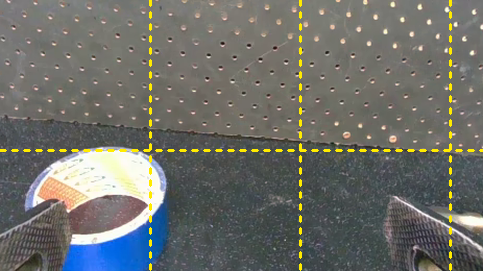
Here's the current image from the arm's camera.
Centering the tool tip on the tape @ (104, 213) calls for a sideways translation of 0.112m to the left.
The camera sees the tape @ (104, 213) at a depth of 0.283m.
